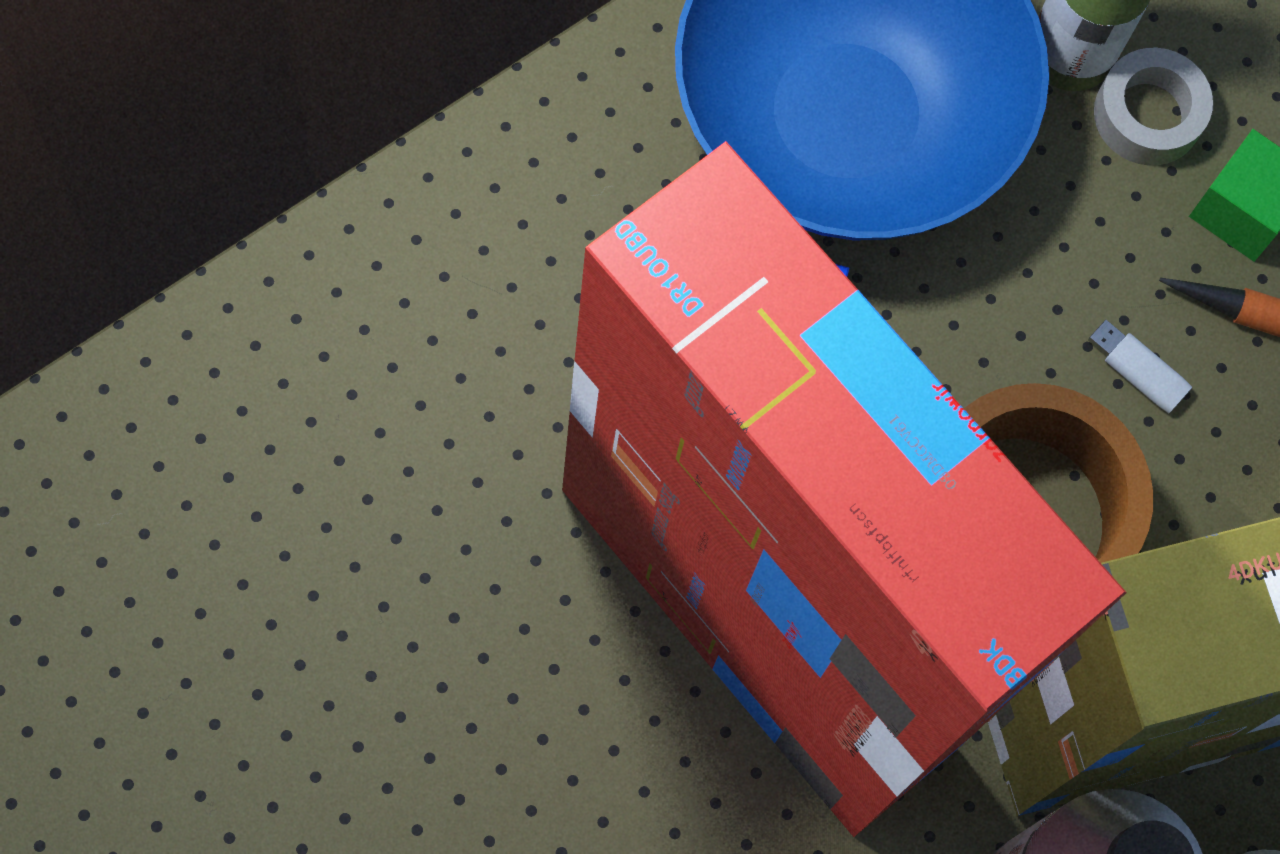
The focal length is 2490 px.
1. What is the true 3D distance from the plug at pixel 1140,366 to the box at pixel 808,493? Answer in a sentence.
Measured point to point, the plug at pixel 1140,366 and the box at pixel 808,493 are 0.381 meters apart.
2. In this picture, how far from the camera is the block at pixel 1245,198? Answer in a sentence.
Looking through the camera, the block at pixel 1245,198 is about 1.126 meters away.
3. Give me the direct distance from point 670,242 to the block at pixel 1245,198. Answer in a sentence.
The Euclidean distance from point 670,242 to the block at pixel 1245,198 measures 0.408 meters.
4. camera to the plug at pixel 1140,366 distance pls
Use a full sentence.
The distance between the camera and the plug at pixel 1140,366 comes out to 1.131 meters.
5. I need to know which is nearer the camera, point 599,0 or the box at pixel 808,493. Answer in a sentence.
The nearer to the camera, of point 599,0 and the box at pixel 808,493, is the box at pixel 808,493.
6. Could you work out the distance between point 887,494 and point 538,816? Tell me briefly.
Between point 887,494 and point 538,816, the distance is 0.329 meters.
7. Say the depth of point 1253,583. Tell me briefly.
The camera sees point 1253,583 at a depth of 0.883 meters.
8. Is the distance from the camera to point 686,482 greater than the distance to point 538,816? Reply YES or NO.
NO
